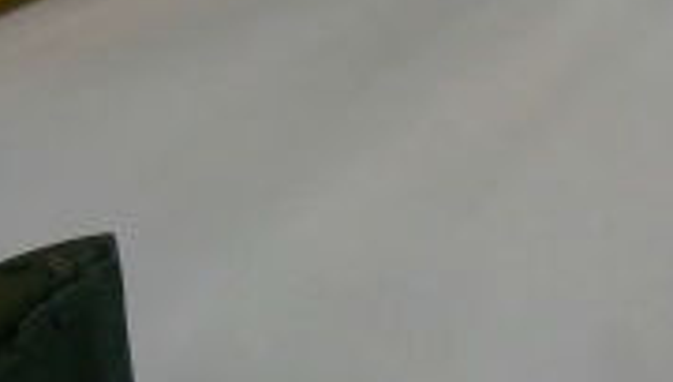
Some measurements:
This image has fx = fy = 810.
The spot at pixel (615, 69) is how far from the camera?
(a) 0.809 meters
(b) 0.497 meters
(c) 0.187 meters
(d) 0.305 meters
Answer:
d
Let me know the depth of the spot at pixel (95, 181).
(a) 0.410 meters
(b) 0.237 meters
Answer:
b
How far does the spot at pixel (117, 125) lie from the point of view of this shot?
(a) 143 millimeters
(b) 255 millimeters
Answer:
b
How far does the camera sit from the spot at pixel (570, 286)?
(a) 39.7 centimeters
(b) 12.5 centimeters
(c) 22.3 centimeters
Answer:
c
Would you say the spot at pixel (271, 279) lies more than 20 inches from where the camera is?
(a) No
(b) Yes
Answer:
a
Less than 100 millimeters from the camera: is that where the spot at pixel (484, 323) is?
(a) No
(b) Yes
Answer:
a
